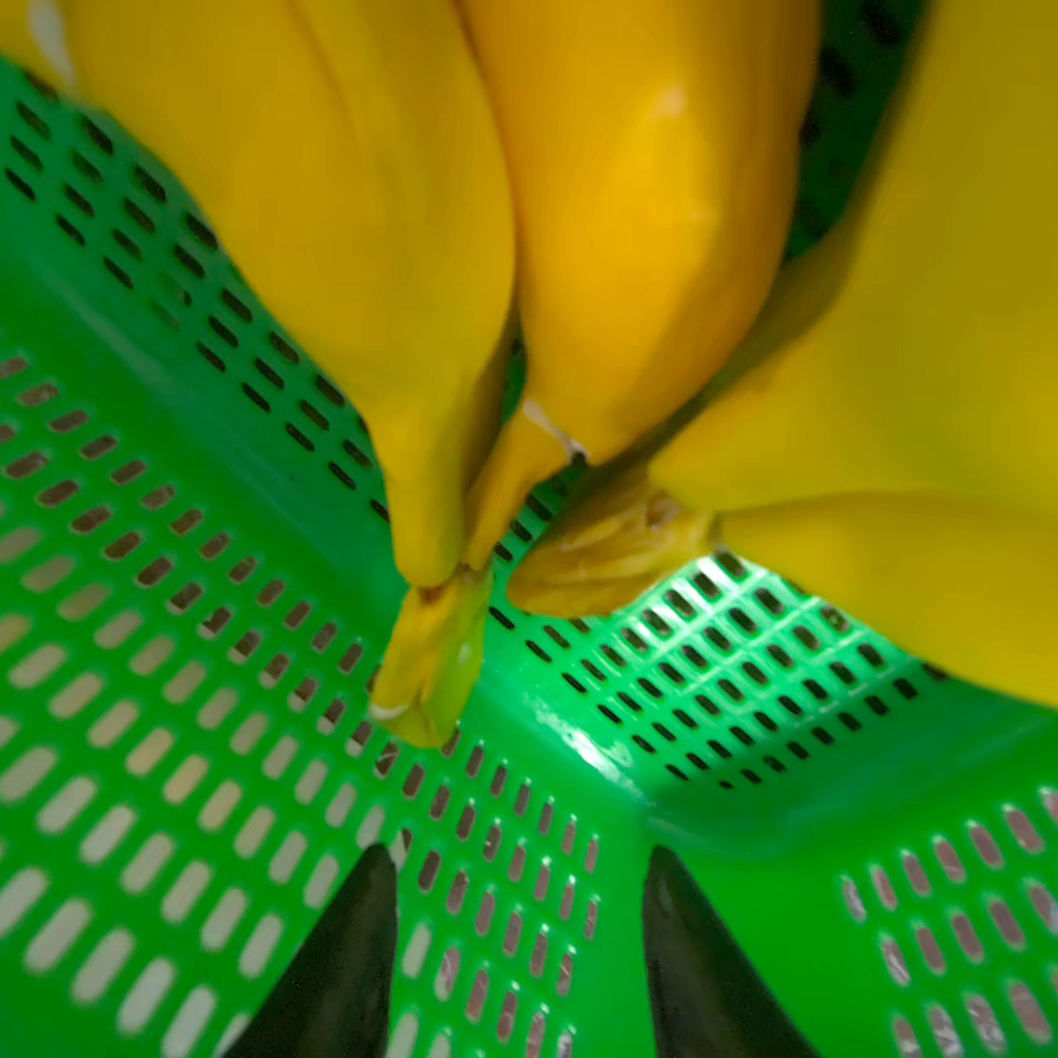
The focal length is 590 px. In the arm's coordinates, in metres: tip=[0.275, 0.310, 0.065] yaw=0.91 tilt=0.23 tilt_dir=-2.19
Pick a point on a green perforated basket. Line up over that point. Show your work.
Green perforated basket: pixel (53, 640)
Going straight down, the gripper lands at: (567, 657)
Offset right in the picture ~ -0.084 m
Offset up in the picture ~ 0.026 m
Picture right, in the arm's axes = (cos(yaw), sin(yaw)) = (cos(0.91), sin(0.91)) = (0.614, 0.790)
Picture up, in the arm's axes = (-sin(yaw), cos(yaw)) = (-0.790, 0.614)
Move = offset right * picture right + offset up * picture up = -0.084 * (0.614, 0.790) + 0.026 * (-0.790, 0.614) = (-0.072, -0.050) m
New position = tip + move = (0.275, 0.310) + (-0.072, -0.050) = (0.203, 0.260) m
Distance to move = sqrt((-0.072)**2 + (-0.050)**2) = 0.088 m
Lined up before moving (within 0.02 m)? 0.088 >= 0.02, so no
